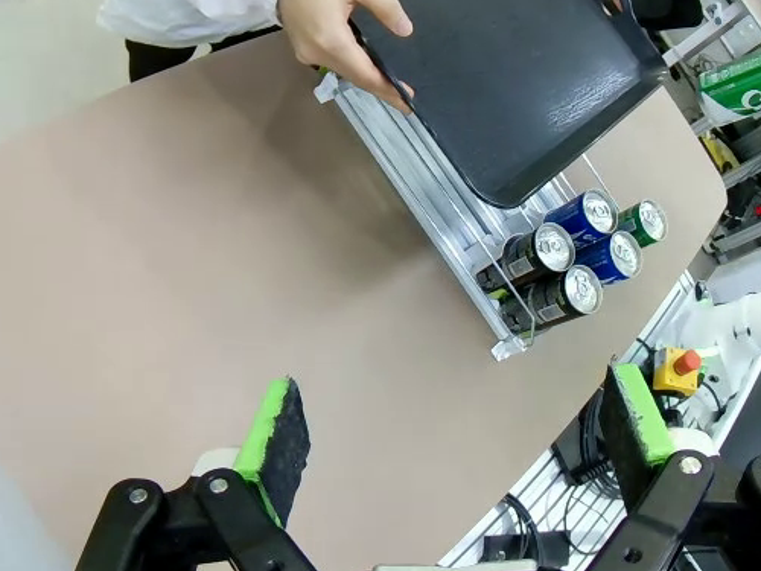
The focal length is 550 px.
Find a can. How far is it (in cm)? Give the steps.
Location: (539, 253)
Opposite edges: (516, 236), (531, 281)
Apparent size = √((531 − 516)² + (281 − 236)²) = 47 px
True size ≈ 4.8 cm
Distance from the camera = focal length × true size ÷ apparent size = 550 × 4.8 ÷ 47 = 56.2 cm
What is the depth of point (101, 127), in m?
0.495
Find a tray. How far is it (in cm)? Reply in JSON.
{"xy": [522, 69], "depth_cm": 51.7}
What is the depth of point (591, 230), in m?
0.559
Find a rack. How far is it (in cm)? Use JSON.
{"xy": [468, 230], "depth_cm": 64.8}
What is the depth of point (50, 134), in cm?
46.7
